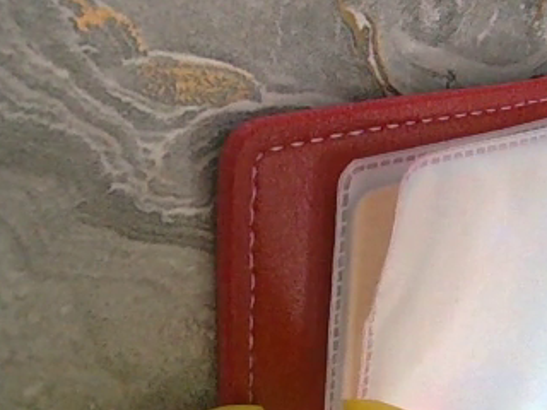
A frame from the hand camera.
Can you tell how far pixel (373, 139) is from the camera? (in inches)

Close to 3.3 inches.

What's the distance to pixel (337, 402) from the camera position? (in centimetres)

Maybe 9.4 centimetres.

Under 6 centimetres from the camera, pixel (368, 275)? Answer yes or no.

No

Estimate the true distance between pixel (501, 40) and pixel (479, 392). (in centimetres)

approx 5.8 centimetres

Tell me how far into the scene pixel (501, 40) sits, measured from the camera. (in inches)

Looks like 4.1 inches.

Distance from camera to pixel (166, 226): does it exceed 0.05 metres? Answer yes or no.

Yes

